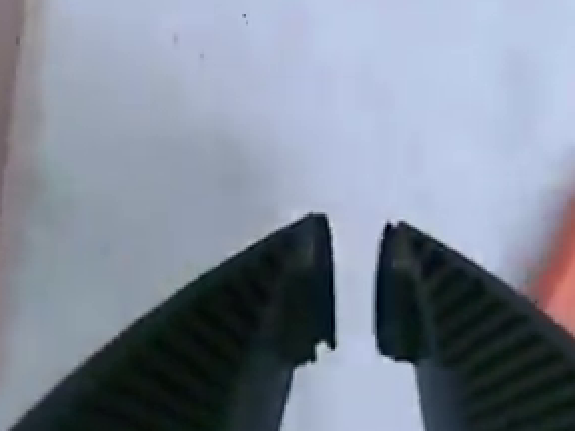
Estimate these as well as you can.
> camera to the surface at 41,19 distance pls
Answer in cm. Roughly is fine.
17 cm
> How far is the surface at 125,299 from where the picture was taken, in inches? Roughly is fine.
7 in
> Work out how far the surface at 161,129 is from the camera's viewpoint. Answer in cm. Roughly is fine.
17 cm
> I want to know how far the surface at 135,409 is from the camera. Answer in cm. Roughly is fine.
10 cm
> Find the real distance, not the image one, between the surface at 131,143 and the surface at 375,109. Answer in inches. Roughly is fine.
2 in
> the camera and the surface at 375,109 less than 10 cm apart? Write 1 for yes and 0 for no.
0
